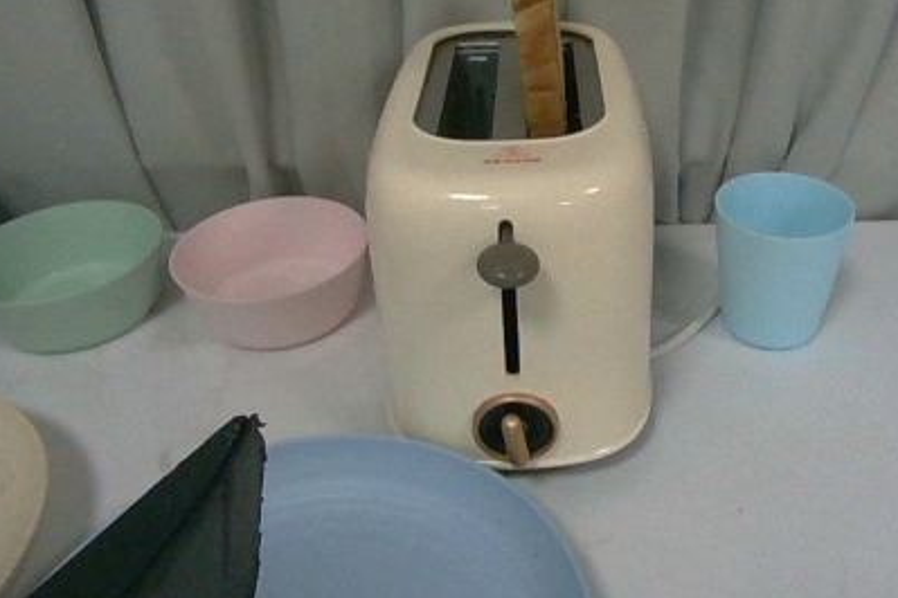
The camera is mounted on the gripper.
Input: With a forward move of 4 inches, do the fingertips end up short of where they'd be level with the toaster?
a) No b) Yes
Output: b
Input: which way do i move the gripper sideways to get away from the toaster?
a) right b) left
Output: a
